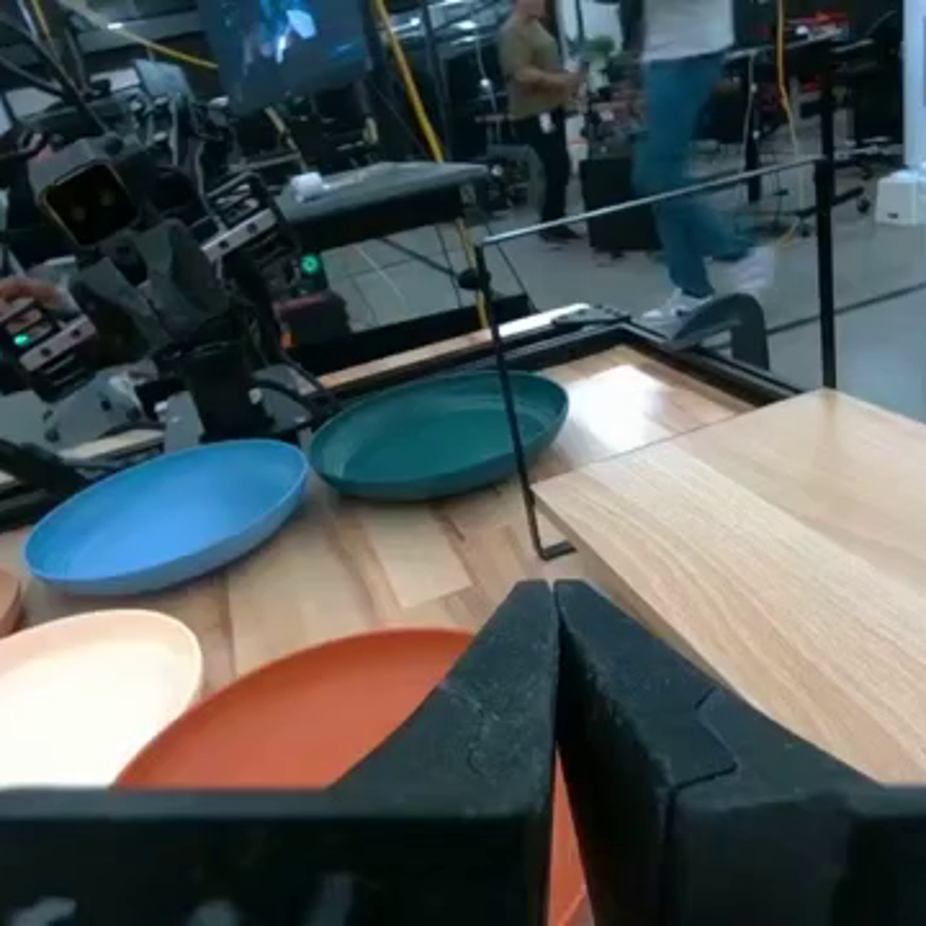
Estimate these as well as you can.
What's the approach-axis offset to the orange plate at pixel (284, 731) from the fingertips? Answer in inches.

8.5

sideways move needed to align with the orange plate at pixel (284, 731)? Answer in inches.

4.0 to the left

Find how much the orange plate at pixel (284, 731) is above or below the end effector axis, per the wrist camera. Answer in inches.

7.5 down

